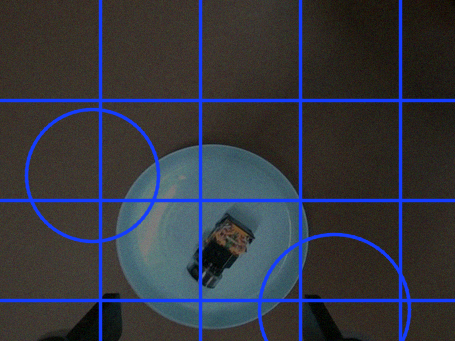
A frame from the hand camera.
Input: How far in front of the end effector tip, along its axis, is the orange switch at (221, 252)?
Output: 12.2 centimetres
